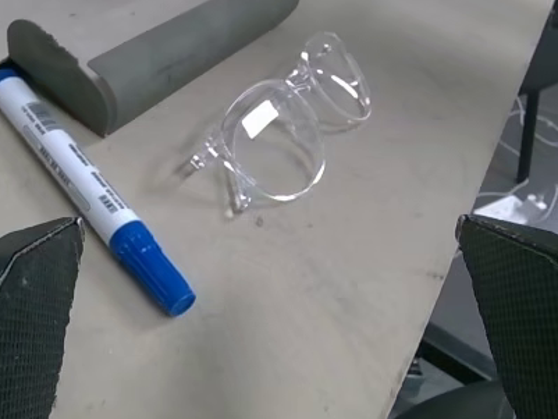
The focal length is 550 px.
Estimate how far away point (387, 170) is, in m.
0.197
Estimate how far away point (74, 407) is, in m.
0.111
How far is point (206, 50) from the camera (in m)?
0.201
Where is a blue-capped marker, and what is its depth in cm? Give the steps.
Position in the image: (99, 201)
Edge pixels: (75, 204), (105, 179)
Apparent size = sqrt((105 - 75)^2 + (204 - 179)^2) = 39 px
Physical size ≈ 1.1 cm
Depth = focal length * physical size / apparent size = 550 * 1.1 / 39 = 15.5 cm
